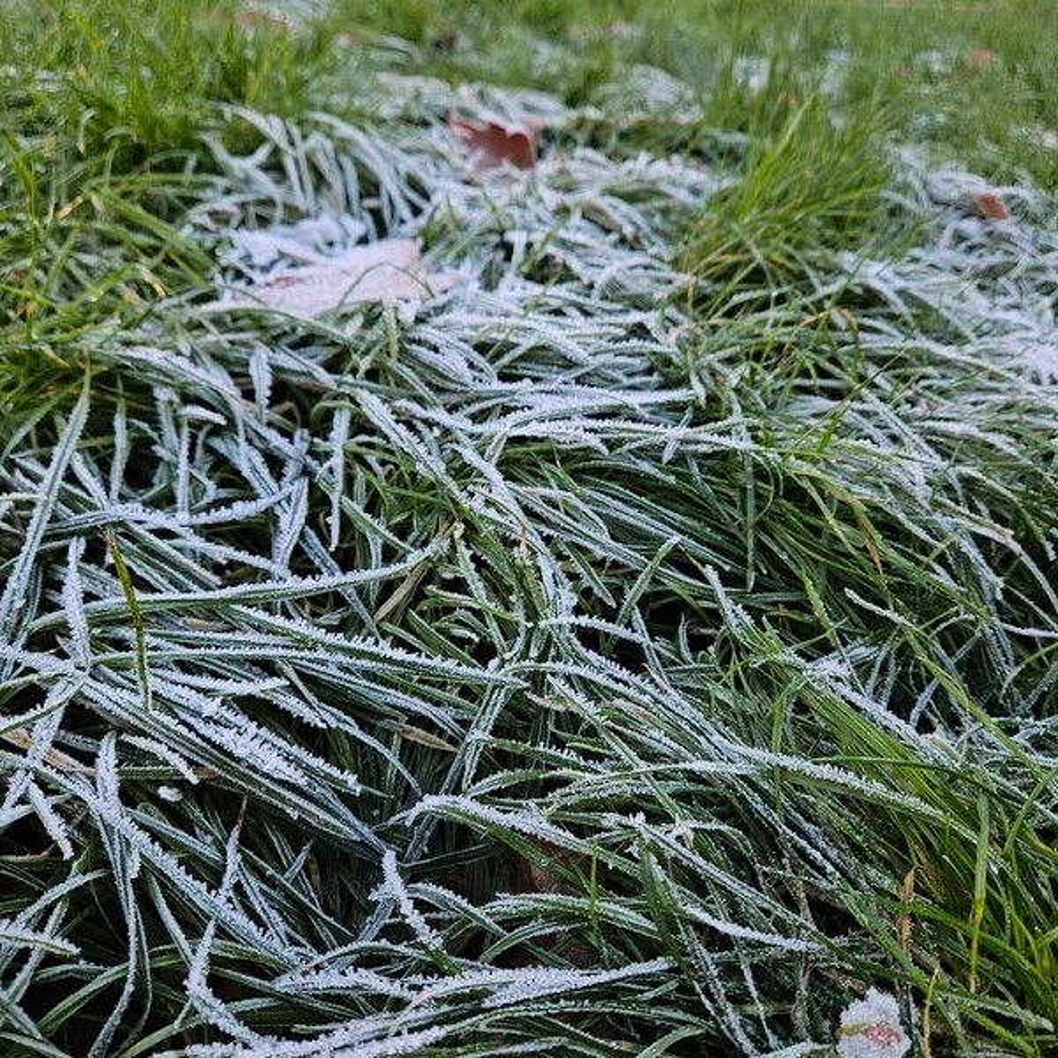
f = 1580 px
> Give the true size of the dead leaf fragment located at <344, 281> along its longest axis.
Approximately 10 cm.
